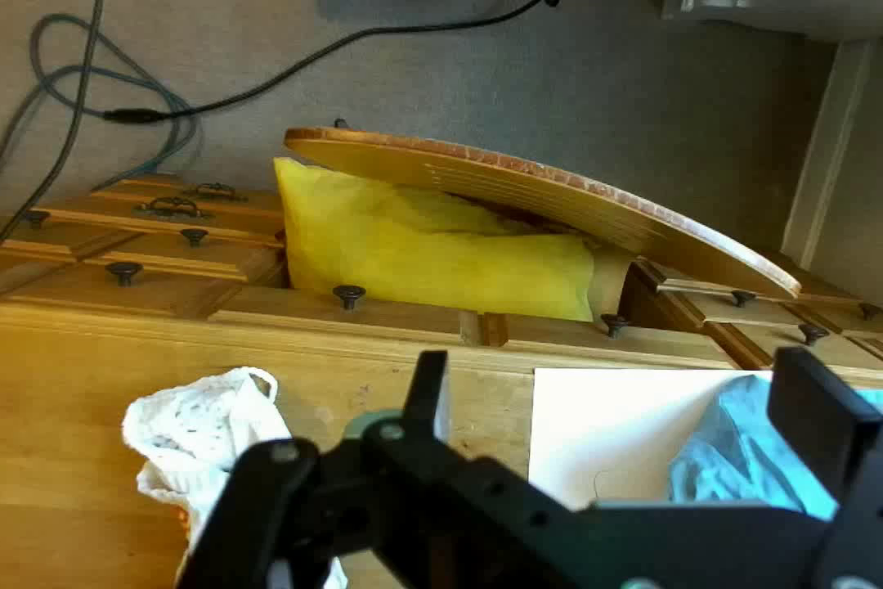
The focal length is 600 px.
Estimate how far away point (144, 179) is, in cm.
111.4
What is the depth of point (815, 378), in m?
0.14
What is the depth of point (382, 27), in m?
1.10
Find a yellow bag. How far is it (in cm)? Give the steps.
Location: (401, 240)
Edges: (285, 221), (587, 287)
Apparent size = sqrt((587 - 285)^2 + (287 - 221)^2) = 309 px
Real size: about 36.6 cm
Depth = focal length * real size / apparent size = 600 * 36.6 / 309 = 71.1 cm
